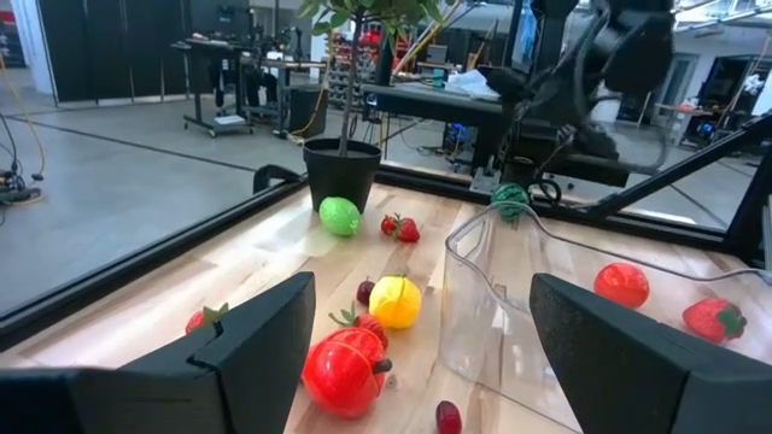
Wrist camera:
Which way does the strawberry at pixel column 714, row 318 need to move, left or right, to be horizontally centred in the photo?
Left.
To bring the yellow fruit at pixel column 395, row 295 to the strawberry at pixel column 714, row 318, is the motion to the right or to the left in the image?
Right.
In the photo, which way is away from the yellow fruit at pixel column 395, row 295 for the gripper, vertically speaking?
Up.
